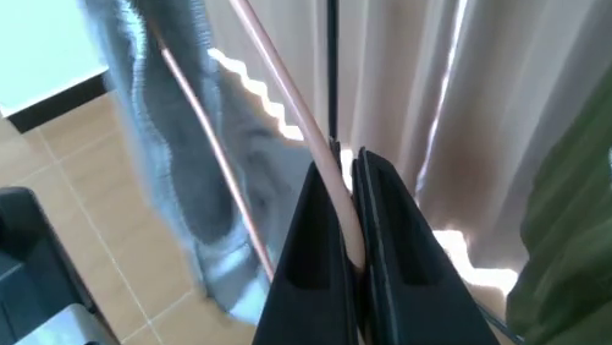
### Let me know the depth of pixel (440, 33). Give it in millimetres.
673 mm or so.

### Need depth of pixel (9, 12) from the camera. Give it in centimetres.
About 154.7 cm from the camera.

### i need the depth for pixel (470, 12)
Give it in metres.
That's 0.611 m.

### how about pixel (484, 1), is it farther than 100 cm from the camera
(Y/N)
N

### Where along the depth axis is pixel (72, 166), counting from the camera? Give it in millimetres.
Depth: 1589 mm.

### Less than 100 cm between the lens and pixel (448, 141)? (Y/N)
Y

